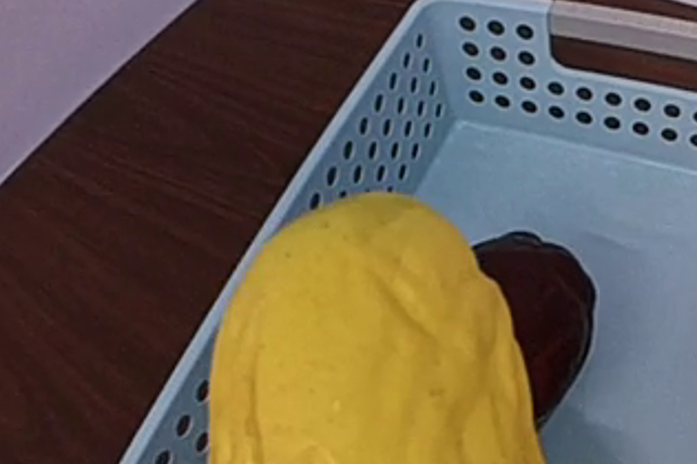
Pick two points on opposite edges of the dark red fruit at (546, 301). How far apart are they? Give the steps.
Real size ≈ 6.0 cm
Edges: (521, 232), (575, 379)
Size in the image = √((575 - 521)² + (379 - 232)²) = 157 px
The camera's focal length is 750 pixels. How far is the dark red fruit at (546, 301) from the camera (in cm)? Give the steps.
Distance = focal length · real size / size in the image = 750 · 6.0 / 157 = 28.7 cm
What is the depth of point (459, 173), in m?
0.389
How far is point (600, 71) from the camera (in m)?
0.353
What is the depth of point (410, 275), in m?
0.094
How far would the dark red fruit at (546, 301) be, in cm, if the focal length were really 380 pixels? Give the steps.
Distance = focal length · real size / size in the image = 380 · 6.0 / 157 = 14.5 cm
